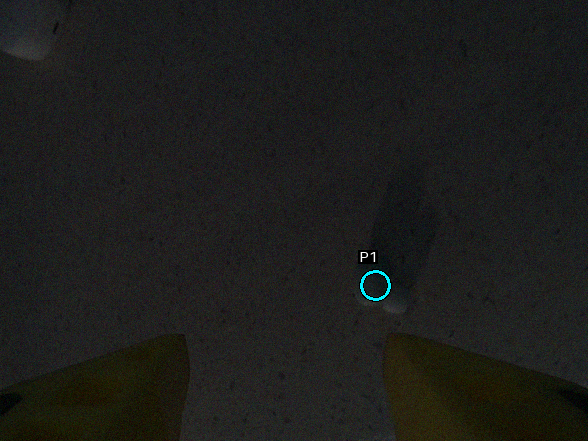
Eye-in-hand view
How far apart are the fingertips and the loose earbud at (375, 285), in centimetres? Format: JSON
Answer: {"estimate_cm": 7.4}
